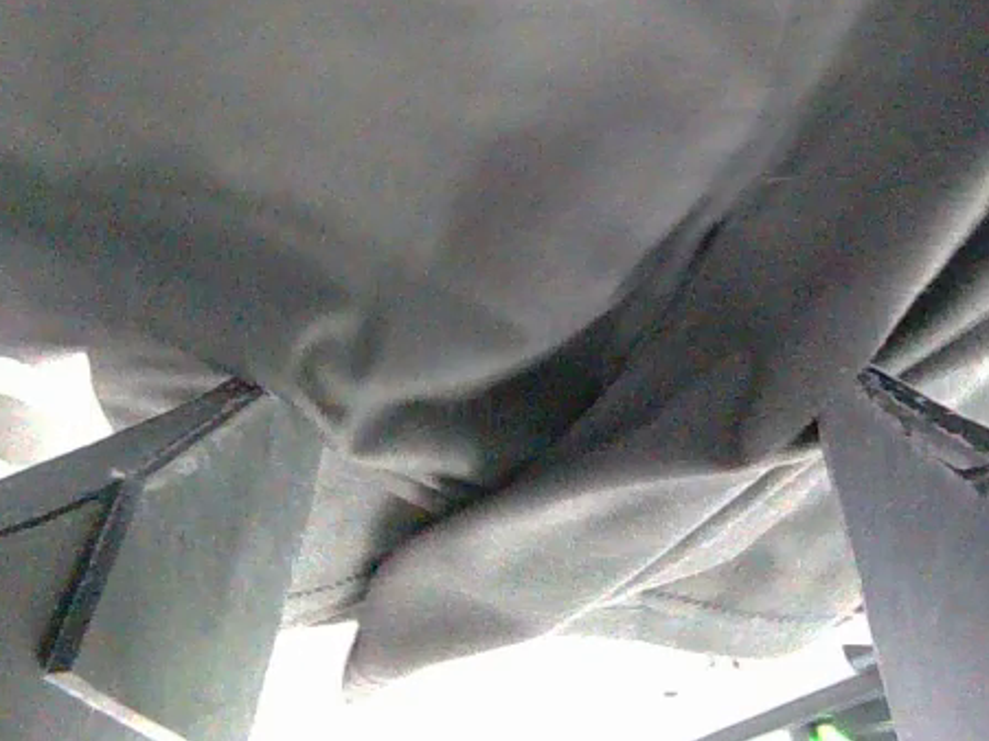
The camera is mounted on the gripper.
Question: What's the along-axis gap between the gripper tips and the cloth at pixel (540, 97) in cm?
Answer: 1.6

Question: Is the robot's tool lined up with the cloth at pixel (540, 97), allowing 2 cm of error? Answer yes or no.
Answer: no

